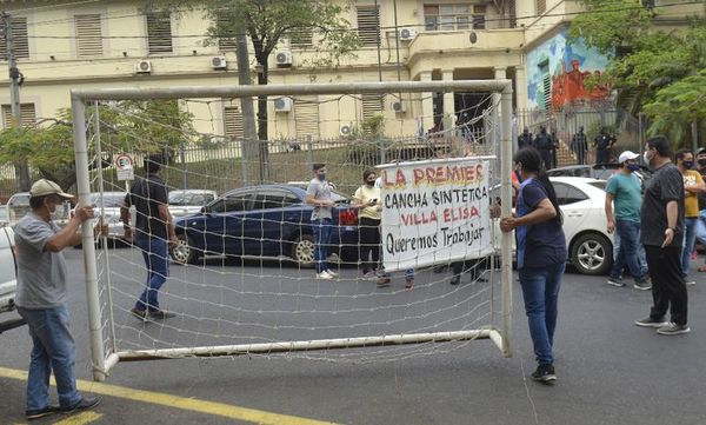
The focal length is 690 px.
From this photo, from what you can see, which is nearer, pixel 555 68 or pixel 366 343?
pixel 366 343

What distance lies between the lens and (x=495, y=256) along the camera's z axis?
231 inches

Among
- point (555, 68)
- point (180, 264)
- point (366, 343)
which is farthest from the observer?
point (555, 68)

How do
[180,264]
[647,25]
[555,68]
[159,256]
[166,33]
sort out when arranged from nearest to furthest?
1. [159,256]
2. [180,264]
3. [647,25]
4. [555,68]
5. [166,33]

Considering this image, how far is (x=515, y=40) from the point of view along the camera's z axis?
98.4 ft

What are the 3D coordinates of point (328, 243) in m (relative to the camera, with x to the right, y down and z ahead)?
(-0.31, 0.39, 8.87)

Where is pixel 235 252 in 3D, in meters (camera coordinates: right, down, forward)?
(-1.71, 0.58, 10.04)

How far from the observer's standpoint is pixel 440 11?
34156 mm

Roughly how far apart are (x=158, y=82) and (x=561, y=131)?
66.5 feet

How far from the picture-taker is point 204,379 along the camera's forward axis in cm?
542

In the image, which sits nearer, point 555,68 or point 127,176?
point 127,176

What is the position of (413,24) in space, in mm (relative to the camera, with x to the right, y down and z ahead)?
(2962, -9201, 33625)

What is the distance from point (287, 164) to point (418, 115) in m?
1.52

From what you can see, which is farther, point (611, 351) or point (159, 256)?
point (159, 256)

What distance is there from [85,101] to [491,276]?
3.45m

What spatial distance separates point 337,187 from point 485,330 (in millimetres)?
3023

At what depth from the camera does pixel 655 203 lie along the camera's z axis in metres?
6.50

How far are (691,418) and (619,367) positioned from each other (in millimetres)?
1045

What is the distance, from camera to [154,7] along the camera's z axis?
2628 centimetres

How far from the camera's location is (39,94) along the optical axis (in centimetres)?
3447

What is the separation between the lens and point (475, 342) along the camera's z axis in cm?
621

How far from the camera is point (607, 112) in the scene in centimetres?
2111

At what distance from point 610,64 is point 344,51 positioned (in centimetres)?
879
